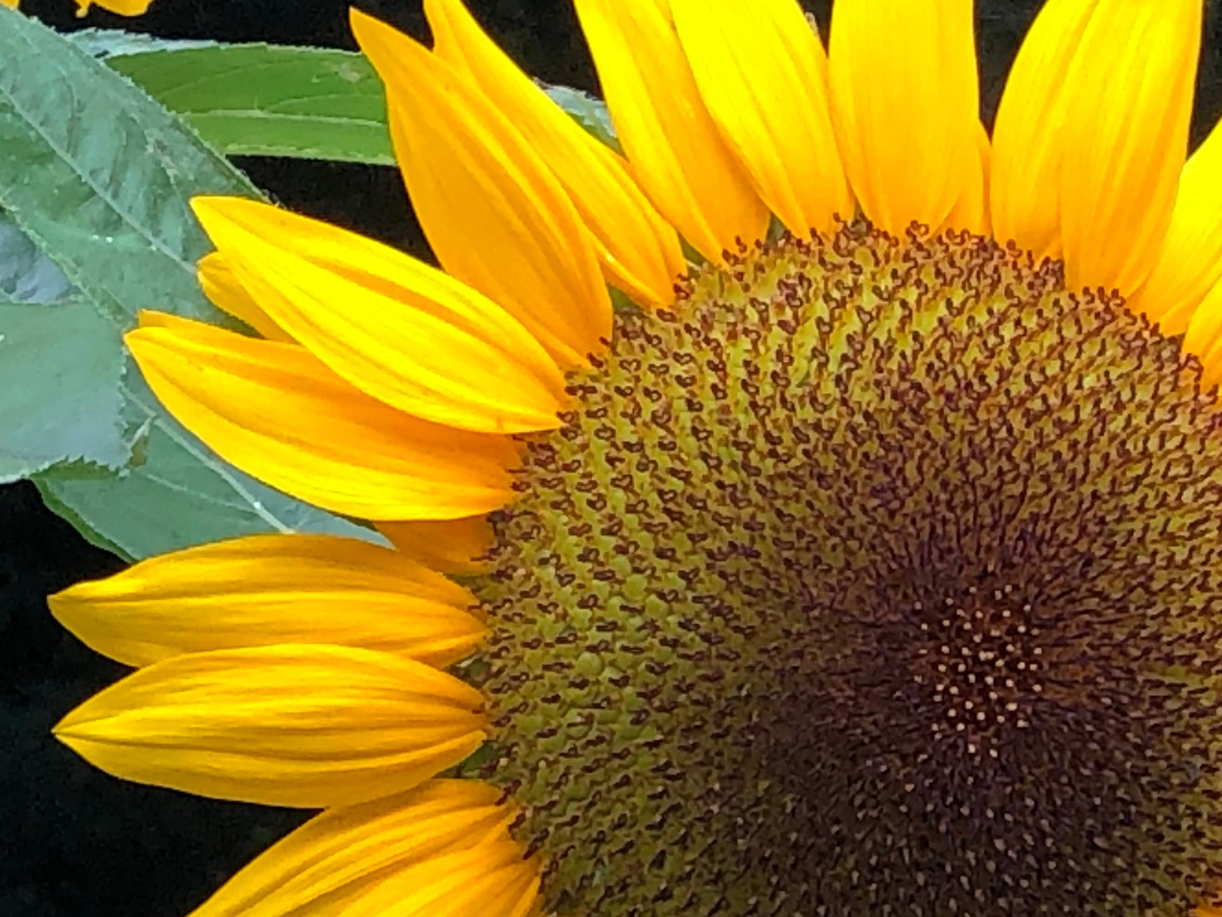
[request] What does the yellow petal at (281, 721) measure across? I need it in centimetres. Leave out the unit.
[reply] 2
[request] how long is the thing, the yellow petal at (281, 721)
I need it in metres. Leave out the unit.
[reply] 0.06
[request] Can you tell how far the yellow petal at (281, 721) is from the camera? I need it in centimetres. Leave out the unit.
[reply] 40
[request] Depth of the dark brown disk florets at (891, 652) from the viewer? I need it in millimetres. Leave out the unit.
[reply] 425
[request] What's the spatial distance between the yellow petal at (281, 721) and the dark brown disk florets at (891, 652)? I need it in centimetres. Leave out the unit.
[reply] 9
